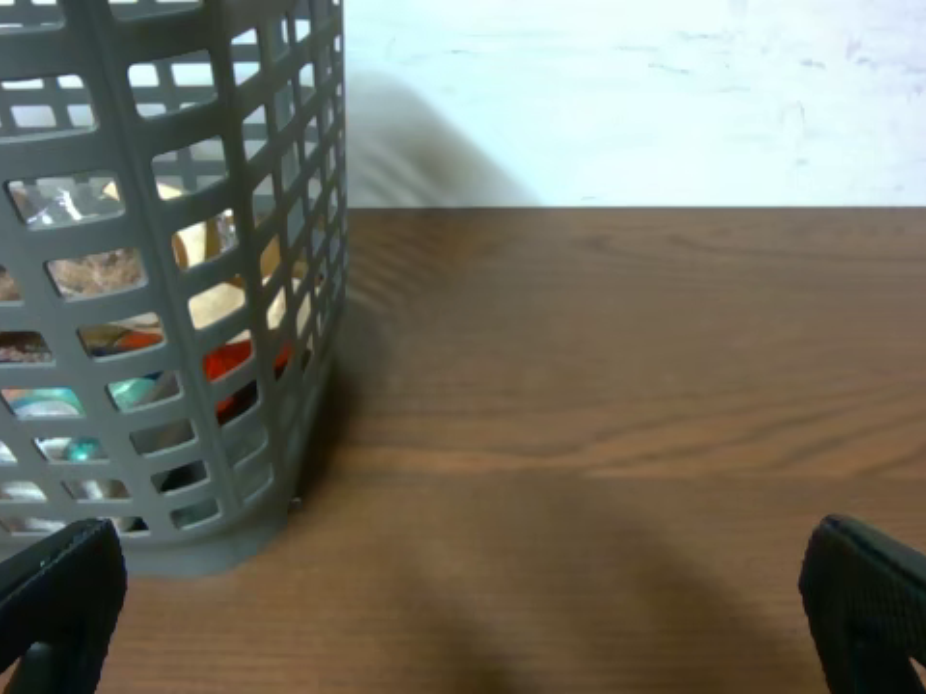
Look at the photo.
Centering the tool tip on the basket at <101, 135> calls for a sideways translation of 3.5 inches left.
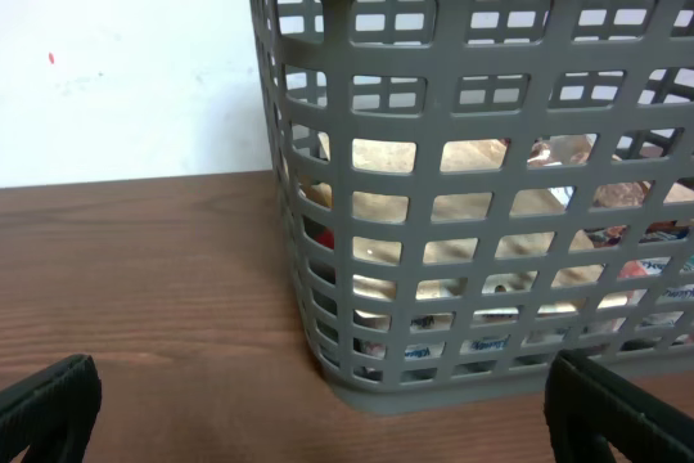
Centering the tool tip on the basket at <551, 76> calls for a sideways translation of 3.5 inches right.
